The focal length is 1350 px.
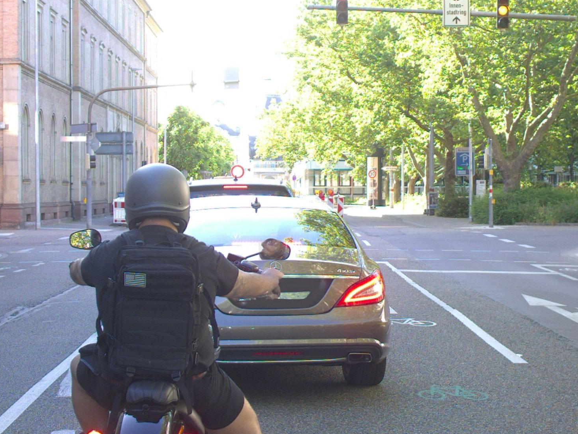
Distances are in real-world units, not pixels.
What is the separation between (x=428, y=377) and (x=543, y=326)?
14.8 ft

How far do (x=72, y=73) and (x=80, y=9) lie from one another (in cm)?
393

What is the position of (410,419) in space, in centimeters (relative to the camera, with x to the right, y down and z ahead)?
(81, 134, 904)

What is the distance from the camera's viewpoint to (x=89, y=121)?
60691mm

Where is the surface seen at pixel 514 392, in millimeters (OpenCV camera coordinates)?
(1695, 1307, 10189)

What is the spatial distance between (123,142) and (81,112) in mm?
5120

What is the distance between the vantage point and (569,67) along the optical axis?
5527cm

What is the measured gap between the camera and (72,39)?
57685 millimetres

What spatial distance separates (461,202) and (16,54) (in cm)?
3042

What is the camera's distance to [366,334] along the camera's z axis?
921 centimetres

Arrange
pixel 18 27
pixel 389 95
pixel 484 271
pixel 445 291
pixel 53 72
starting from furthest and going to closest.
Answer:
pixel 389 95 → pixel 53 72 → pixel 18 27 → pixel 484 271 → pixel 445 291

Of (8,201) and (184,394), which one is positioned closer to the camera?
(184,394)

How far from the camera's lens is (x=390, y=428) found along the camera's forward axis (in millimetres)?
8682

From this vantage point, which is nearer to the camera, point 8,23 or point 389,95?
point 8,23

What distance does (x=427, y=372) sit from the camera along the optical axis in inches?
440

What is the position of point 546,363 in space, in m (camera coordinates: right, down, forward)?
(2.26, 1.27, 11.88)

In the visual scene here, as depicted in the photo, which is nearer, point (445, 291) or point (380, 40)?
point (445, 291)

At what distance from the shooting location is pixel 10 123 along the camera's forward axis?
4804 cm

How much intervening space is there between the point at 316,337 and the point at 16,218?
133 feet

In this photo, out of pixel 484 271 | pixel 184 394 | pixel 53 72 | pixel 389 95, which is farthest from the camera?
pixel 389 95

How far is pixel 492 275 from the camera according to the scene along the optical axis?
78.5ft

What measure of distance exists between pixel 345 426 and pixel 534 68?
53.1 meters

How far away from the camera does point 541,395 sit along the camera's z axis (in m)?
9.99
